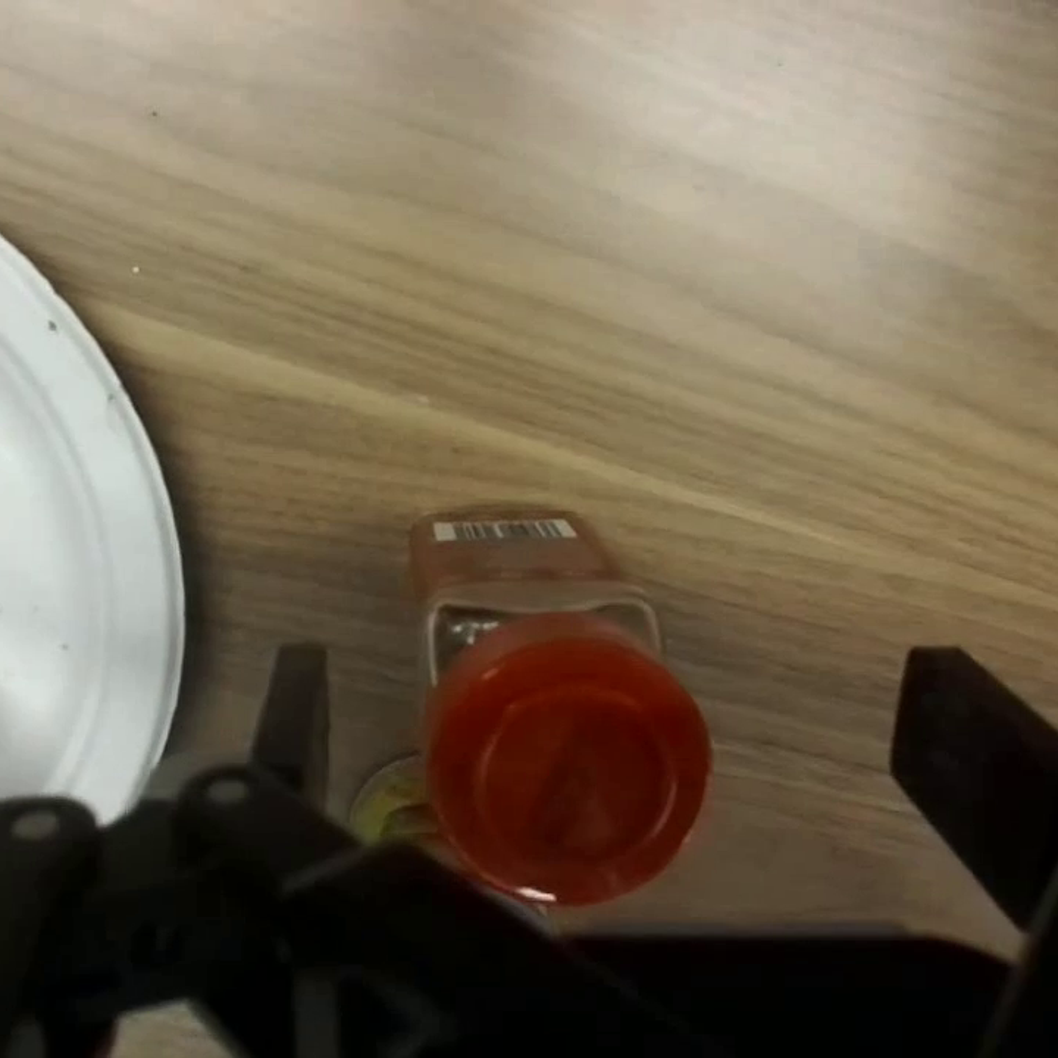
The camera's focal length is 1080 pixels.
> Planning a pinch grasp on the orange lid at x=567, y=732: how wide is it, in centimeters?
Measured across, the orange lid at x=567, y=732 comes to 4.3 centimeters.
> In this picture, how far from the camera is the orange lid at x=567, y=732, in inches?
In this image, the depth of the orange lid at x=567, y=732 is roughly 6.4 inches.
